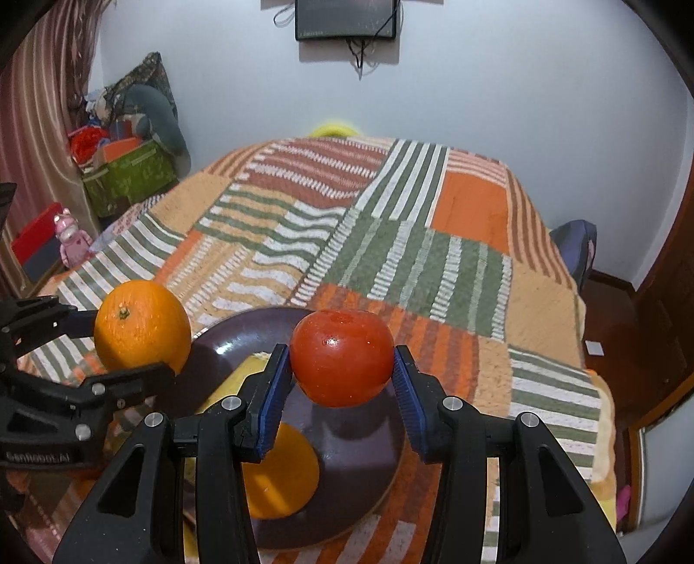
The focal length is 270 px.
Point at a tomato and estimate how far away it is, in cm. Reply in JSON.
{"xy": [341, 353], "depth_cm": 9.7}
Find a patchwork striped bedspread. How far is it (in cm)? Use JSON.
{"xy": [430, 237], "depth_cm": 30.2}
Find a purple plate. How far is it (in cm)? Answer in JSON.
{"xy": [358, 443], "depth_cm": 15.2}
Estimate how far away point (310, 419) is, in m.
0.169
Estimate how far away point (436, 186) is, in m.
0.373
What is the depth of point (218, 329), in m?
0.214
